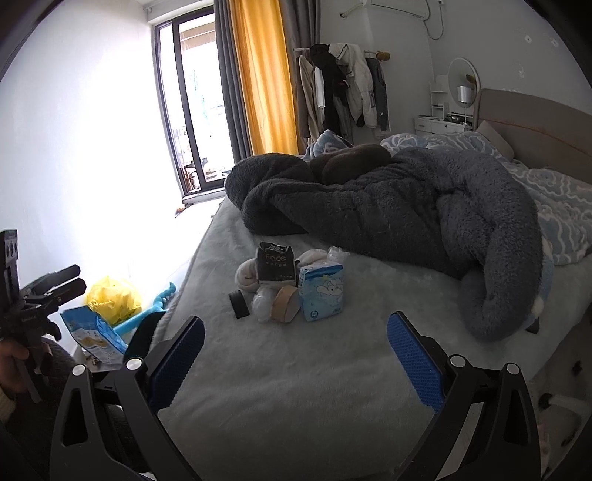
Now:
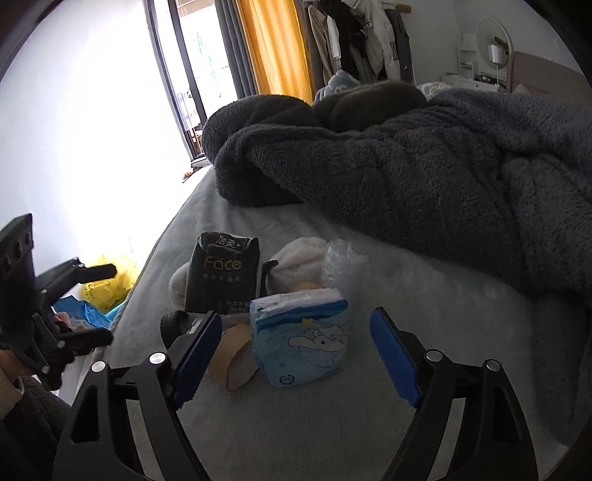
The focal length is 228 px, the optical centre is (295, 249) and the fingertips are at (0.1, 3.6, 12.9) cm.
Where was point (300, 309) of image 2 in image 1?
[322, 268]
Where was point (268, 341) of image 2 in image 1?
[308, 286]
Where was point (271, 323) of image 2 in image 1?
[310, 276]
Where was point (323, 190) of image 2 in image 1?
[321, 223]
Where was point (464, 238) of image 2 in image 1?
[405, 245]
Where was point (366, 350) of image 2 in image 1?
[354, 301]
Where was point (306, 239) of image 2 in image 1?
[314, 250]
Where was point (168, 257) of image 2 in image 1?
[213, 265]
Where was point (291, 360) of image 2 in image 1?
[316, 301]
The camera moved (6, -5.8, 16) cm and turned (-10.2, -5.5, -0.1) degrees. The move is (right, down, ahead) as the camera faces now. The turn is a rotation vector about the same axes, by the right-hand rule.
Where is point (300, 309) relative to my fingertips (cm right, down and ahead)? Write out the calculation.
Match in image 1: (322, 268)
Lens distortion: small
With the camera's turn undone = (322, 268) rotated by (10.2, 5.5, 0.1) degrees = (345, 227)
Shift in y = 227 - 309 = -82 px
Pixels from centre = 227 - 249 = -22 px
Depth = (focal length · move down - pixels from centre · move ahead) / shift = (228 · (-5.8) - (-22) · 16) / (-82) = (-1322.4 - (-352)) / (-82) = -970.4 / (-82) = 11.8 cm
Right of the camera = (x - centre x) · depth / focal length = (300 - 295) · 11.8 / 228 = 0.3 cm
Down from the camera = (y - centre y) · depth / focal length = (309 - 249) · 11.8 / 228 = 3.1 cm
From the fingertips = (right, down, depth) - fingertips = (0.3, 3.1, 11.8) - (0.1, 3.6, 12.9) = (0.2, -0.5, -1.1) cm
If I closed now, would that point be between the fingertips? yes
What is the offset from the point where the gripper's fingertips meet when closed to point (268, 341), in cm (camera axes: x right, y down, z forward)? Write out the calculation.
Match in image 1: (308, 286)
Lens distortion: small
With the camera's turn undone = (308, 286) rotated by (10.2, 5.5, 0.1) degrees = (330, 245)
Shift in y = 245 - 341 = -96 px
Pixels from centre = 245 - 249 = -4 px
Depth = (focal length · move down - pixels from centre · move ahead) / shift = (228 · (-5.8) - (-4) · 16) / (-96) = (-1322.4 - (-64)) / (-96) = -1258.4 / (-96) = 13.1 cm
Right of the camera ≈ -1.7 cm
Down from the camera ≈ 5.7 cm
From the fingertips = (right, down, depth) - fingertips = (-1.7, 5.7, 13.1) - (0.1, 3.6, 12.9) = (-1.8, 2.1, 0.2) cm
If I closed now, would that point be between the fingertips? no
